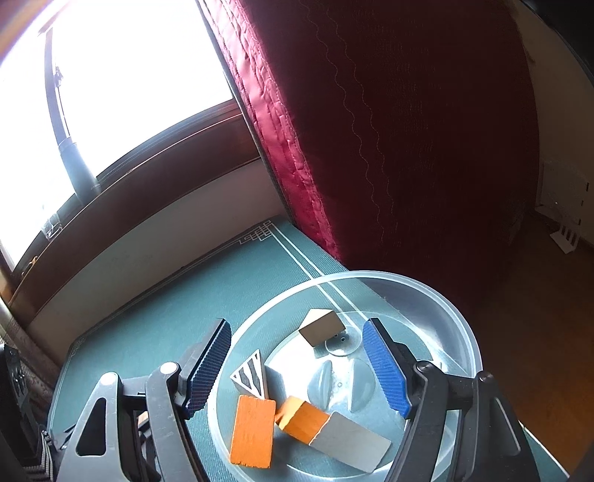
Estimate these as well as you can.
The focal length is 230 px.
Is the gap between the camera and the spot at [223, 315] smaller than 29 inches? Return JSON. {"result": true}
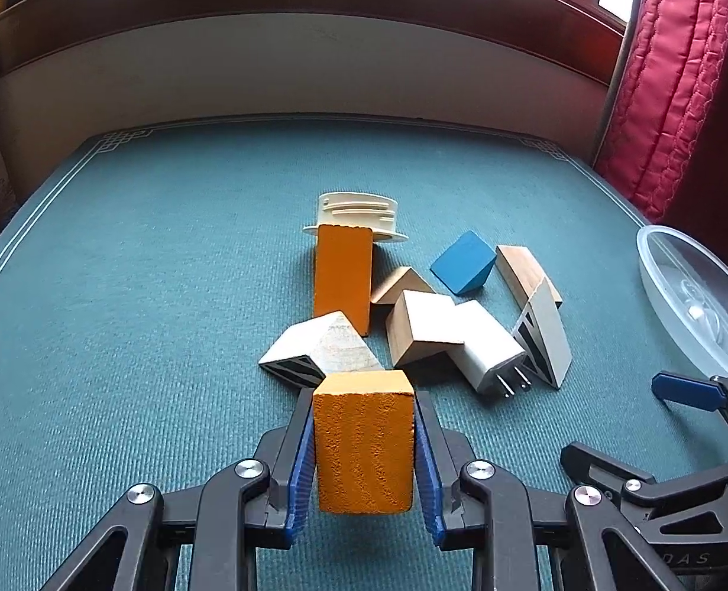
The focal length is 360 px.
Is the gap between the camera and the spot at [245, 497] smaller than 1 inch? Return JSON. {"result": false}
